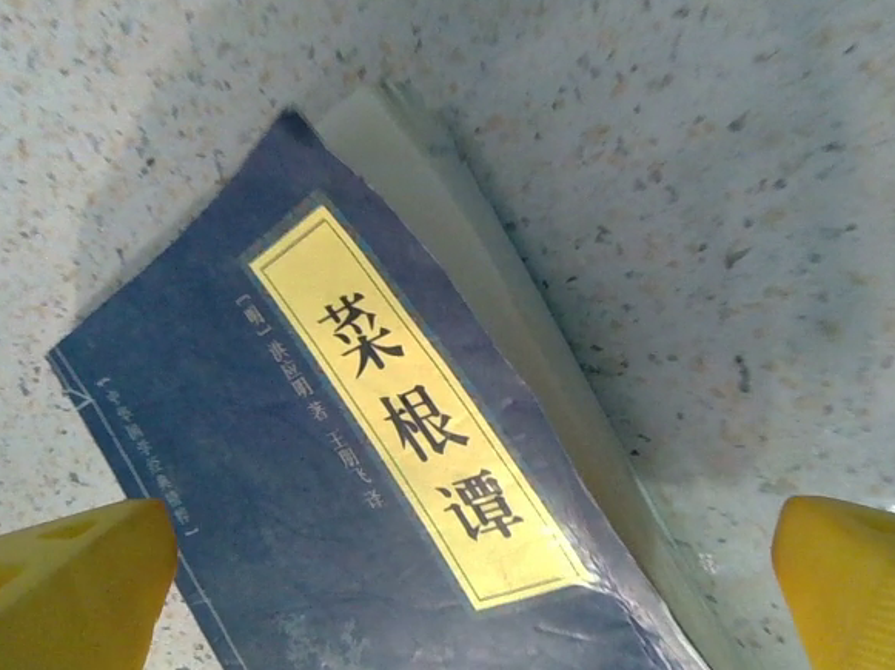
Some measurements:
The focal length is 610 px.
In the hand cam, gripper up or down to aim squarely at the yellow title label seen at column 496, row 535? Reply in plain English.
In this camera frame, the fingers aim at the yellow title label once they move down.
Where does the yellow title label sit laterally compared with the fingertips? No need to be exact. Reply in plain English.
The lateral shift required before the jaws line up with the yellow title label is 6 millimetres to the right.
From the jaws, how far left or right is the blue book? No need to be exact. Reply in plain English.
The off-center distance of the blue book from the gripper centerline is 19 millimetres to the left.
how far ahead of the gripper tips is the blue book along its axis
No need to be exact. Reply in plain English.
Looking down the gripper's axis, the fingertips are behind the blue book by 33 millimetres.
